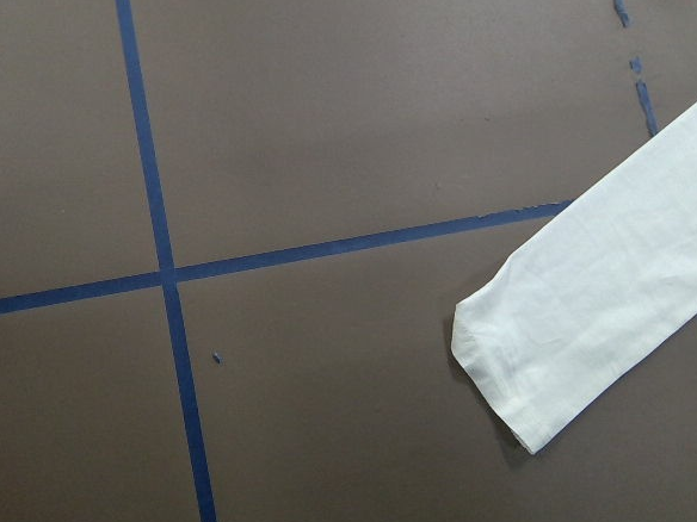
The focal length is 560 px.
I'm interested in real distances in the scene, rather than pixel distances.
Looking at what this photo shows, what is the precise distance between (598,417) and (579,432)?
0.02 meters

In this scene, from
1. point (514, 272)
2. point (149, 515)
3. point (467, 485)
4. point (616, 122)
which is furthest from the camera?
point (616, 122)

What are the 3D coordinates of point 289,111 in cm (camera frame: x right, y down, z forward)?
(-4.4, -11.1, 41.1)

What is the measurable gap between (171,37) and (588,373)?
396 mm

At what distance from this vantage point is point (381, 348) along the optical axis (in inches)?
15.56

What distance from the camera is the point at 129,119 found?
1.277 ft

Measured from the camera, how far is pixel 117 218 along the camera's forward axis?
0.38 metres

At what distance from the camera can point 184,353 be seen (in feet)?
1.22

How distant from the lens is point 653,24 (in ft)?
1.57

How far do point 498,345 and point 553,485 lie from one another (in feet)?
0.35

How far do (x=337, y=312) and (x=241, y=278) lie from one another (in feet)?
0.23

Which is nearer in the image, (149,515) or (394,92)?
(149,515)

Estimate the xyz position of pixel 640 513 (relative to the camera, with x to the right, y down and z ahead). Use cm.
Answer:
(21.5, 18.6, 40.8)

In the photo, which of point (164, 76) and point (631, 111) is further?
point (631, 111)

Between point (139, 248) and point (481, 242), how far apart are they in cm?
24.7

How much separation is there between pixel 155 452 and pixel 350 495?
0.13 metres

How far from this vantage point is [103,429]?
0.36 m

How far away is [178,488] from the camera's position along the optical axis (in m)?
0.36

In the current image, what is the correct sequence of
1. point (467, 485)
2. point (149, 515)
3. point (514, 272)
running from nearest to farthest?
point (149, 515), point (467, 485), point (514, 272)

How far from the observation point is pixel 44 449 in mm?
348

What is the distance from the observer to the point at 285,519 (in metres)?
0.37

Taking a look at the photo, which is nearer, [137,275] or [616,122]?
[137,275]

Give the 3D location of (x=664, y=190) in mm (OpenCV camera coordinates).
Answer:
(257, -58, 454)
